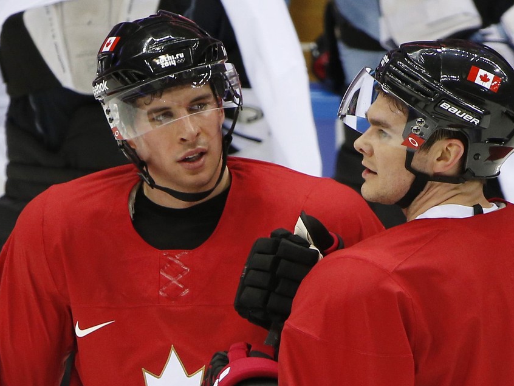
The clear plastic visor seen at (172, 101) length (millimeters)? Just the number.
229
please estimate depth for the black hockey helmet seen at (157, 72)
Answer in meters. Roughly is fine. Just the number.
2.69
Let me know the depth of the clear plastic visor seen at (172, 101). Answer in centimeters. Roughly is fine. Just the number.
273
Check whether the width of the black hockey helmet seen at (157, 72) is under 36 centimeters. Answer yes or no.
Yes
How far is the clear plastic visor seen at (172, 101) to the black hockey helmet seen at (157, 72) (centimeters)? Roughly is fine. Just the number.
6
